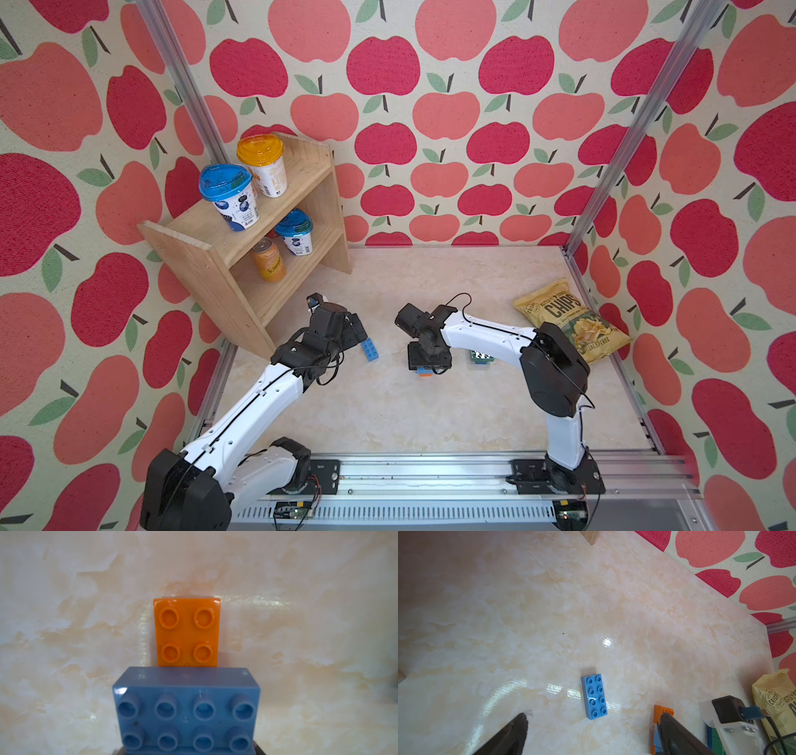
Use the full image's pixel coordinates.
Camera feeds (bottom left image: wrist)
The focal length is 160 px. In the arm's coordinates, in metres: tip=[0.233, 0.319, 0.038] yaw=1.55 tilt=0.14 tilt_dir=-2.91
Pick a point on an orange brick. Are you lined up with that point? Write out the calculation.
Orange brick: pixel (187, 631)
Spot straight below the gripper: (187, 753)
Error right in the picture ≈ 0.000 m
Error up in the picture ≈ 0.066 m
Picture right, in the arm's axes = (cos(yaw), sin(yaw)) = (cos(1.55), sin(1.55)) = (0.021, 1.000)
Picture up, in the arm's axes = (-sin(yaw), cos(yaw)) = (-1.000, 0.021)
Move = error right × picture right + error up × picture up = 0.000 × (0.021, 1.000) + 0.066 × (-1.000, 0.021) = (-0.066, 0.001) m
Target = tip + move = (0.233, 0.319) + (-0.066, 0.001) = (0.167, 0.320) m
Length of the move = √((-0.066)² + 0.001²) = 0.066 m
Lined up (within 0.02 m)? 0.066 ≥ 0.02, so no
